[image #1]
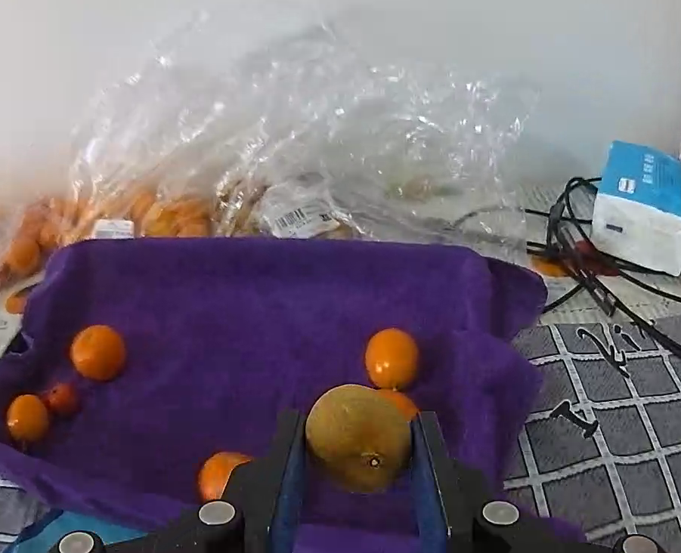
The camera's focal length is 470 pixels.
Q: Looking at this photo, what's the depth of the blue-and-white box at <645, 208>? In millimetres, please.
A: 310mm
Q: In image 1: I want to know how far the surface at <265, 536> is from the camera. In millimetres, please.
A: 68mm
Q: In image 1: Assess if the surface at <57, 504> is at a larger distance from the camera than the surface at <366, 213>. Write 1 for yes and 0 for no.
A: 0
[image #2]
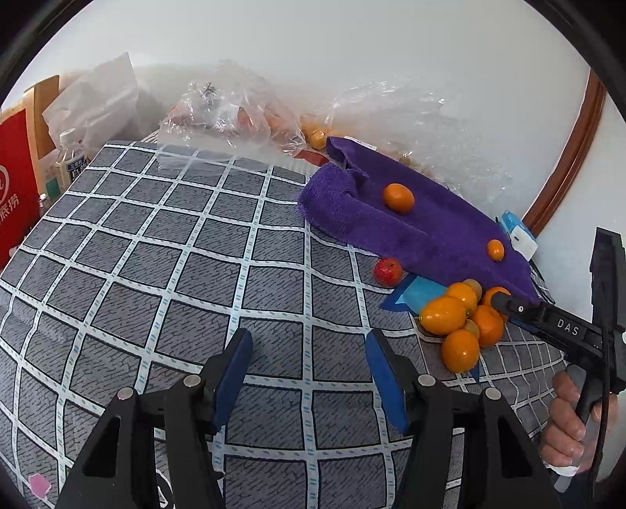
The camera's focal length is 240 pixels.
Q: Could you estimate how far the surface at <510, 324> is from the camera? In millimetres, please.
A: 218mm
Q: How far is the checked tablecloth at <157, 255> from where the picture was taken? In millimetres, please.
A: 136mm
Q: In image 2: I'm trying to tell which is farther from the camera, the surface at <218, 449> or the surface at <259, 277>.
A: the surface at <259, 277>
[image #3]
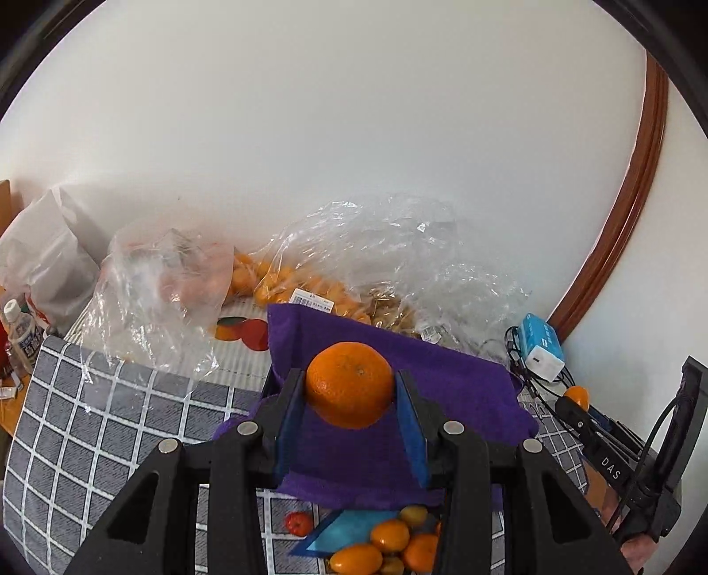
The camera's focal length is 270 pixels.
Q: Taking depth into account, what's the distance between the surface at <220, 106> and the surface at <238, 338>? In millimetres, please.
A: 325mm
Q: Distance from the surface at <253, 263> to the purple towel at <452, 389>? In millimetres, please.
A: 324mm
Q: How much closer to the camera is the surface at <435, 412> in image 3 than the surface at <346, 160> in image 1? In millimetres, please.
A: 299mm
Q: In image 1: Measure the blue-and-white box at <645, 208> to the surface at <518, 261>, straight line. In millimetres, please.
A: 117mm
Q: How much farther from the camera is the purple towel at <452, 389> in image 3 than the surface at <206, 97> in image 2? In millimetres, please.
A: 115mm
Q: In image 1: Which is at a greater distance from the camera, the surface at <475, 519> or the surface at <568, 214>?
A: the surface at <568, 214>
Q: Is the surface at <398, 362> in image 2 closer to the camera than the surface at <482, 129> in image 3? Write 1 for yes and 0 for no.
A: 1
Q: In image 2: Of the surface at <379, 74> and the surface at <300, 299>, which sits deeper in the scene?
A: the surface at <379, 74>
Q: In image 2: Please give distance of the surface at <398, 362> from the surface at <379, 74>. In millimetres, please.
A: 489mm
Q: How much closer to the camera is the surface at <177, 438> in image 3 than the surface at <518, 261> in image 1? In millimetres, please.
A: 153mm
